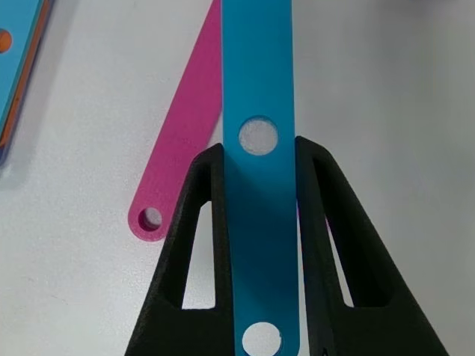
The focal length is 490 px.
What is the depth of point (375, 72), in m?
0.183
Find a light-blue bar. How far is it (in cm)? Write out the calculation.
Location: (259, 54)
Opposite edges: (223, 143), (294, 141)
Span in pixels = √((294 - 223)² + (143 - 141)²) = 71 px
Physical span ≈ 1.8 cm
Depth = focal length × physical span / span in pixels = 490 × 1.8 / 71 = 12.4 cm
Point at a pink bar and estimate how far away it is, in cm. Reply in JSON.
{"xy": [188, 120], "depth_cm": 18.2}
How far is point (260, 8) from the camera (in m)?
0.126
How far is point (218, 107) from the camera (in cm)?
18.1
